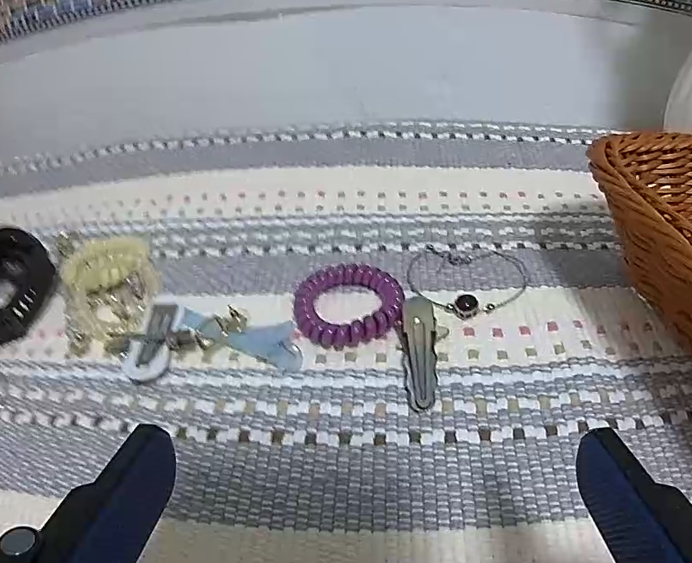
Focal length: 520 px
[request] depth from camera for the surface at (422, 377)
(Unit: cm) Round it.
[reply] ~20 cm
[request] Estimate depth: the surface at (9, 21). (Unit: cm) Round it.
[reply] ~35 cm
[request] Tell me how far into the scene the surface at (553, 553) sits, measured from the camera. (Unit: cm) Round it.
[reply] ~14 cm
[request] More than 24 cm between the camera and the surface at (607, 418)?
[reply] Nope
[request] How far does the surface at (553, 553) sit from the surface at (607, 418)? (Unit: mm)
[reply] ~62 mm
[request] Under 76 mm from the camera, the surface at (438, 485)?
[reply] Nope
